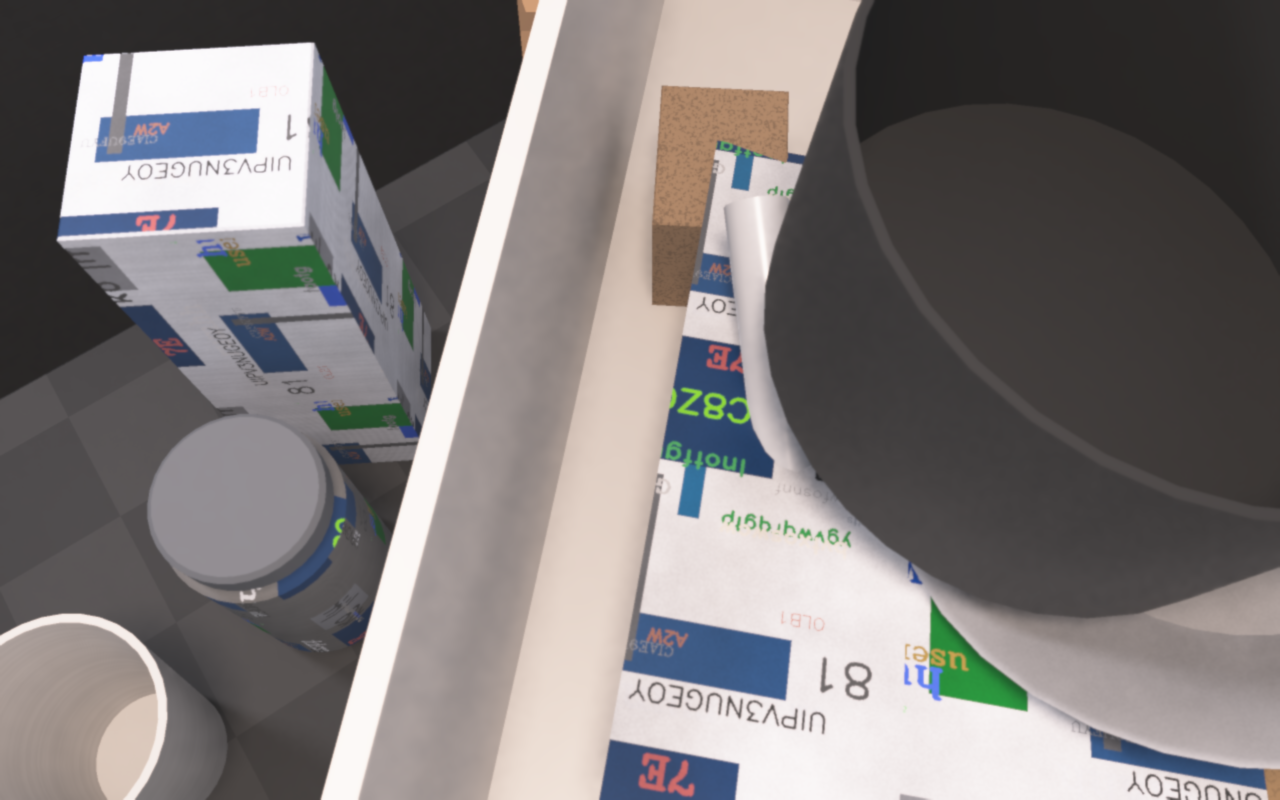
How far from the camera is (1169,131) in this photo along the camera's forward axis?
41.3cm

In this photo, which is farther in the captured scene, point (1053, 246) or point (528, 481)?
point (528, 481)

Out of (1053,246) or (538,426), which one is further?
(538,426)

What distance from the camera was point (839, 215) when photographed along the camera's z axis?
286mm

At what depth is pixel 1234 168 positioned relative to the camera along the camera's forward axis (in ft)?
1.330

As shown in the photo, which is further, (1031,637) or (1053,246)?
(1053,246)

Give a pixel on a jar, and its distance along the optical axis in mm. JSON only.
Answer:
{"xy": [270, 531], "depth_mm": 394}

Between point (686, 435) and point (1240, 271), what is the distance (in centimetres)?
20.6

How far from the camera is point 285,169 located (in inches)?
13.71

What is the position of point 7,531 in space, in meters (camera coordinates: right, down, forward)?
(-0.293, 0.061, 0.527)

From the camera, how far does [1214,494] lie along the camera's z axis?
372 millimetres

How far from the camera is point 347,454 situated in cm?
52.5

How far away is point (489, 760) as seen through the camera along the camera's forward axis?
0.465 metres

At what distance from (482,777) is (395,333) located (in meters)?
0.183

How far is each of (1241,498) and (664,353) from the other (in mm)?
265

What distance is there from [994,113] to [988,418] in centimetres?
19.9

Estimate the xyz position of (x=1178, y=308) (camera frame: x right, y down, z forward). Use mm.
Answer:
(188, -32, 397)

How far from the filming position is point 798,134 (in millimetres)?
602
